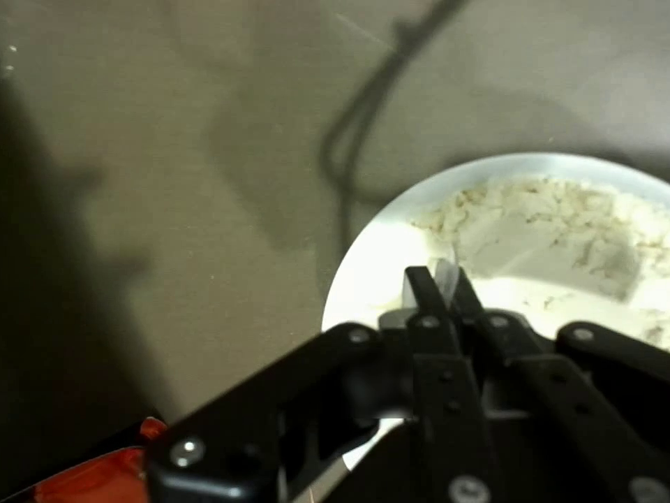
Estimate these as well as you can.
Roughly how much farther back than pixel (542, 96) is pixel (44, 413)?
21.7 cm

Tell me the distance from the viewpoint to pixel (278, 29).
30.1 cm

Is the gap between the camera and pixel (10, 367) smaller than 100 cm? Return a boolean.
true

In this picture, how far from the camera is pixel (332, 253)?
29.5 cm

Can you measure pixel (278, 29) to pixel (542, 96)?
15.7 cm

Between pixel (332, 253) and pixel (44, 413), what's the distance?
32.4 cm

